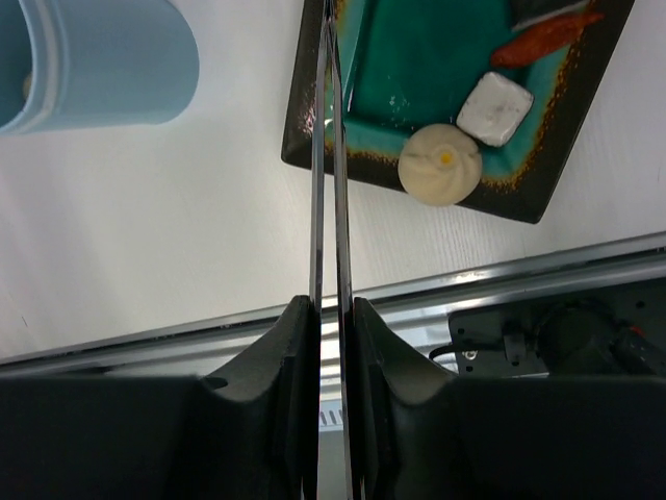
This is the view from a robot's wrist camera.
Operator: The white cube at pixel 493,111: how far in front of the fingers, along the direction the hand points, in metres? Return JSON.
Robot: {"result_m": 0.169}
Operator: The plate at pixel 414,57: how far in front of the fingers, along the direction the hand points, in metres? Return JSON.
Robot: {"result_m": 0.218}
